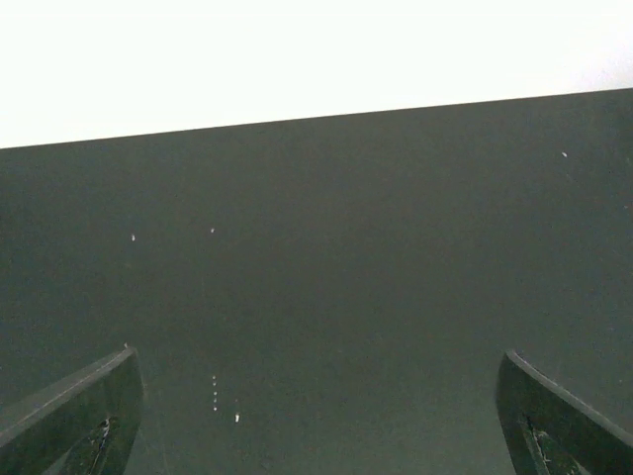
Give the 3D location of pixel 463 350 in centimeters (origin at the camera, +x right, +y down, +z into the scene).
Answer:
(14.1, 10.7, 37.5)

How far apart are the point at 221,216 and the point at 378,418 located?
0.900ft

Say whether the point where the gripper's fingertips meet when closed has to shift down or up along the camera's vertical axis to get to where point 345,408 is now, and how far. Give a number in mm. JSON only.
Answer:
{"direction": "down", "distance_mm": 112}

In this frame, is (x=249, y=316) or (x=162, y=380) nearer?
(x=162, y=380)

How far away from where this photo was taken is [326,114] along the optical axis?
586 mm

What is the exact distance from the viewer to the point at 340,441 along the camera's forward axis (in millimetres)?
320

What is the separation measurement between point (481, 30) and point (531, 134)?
6.80 inches

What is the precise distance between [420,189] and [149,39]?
0.373 m

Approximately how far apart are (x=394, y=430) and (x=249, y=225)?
10.25 inches

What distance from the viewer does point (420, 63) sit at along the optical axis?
0.560 meters

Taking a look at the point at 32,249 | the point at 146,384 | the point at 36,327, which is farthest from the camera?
the point at 32,249

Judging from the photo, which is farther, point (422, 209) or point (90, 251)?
point (422, 209)

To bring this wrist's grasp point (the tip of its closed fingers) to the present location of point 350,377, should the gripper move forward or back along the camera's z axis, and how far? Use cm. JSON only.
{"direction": "forward", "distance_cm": 25.7}

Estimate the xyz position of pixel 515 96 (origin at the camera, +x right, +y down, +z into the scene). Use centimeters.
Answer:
(33.7, -24.5, 65.4)

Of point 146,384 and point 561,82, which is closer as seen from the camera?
point 146,384

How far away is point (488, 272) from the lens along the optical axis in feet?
1.418

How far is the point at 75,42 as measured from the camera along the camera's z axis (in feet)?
1.405

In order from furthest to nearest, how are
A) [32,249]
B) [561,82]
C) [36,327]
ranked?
1. [561,82]
2. [32,249]
3. [36,327]

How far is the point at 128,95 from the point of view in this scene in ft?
1.604

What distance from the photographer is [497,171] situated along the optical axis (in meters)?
0.535

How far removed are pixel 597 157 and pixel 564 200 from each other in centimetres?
12.8

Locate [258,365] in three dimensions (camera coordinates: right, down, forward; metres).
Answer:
(-0.054, 0.114, 0.353)

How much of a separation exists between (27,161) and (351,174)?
41.5 cm

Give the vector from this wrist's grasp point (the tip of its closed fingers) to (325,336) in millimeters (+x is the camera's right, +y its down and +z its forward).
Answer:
(7, 60, 279)

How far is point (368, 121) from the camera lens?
58.4 cm

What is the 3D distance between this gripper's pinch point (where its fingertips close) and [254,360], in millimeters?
278

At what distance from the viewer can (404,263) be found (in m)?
0.431
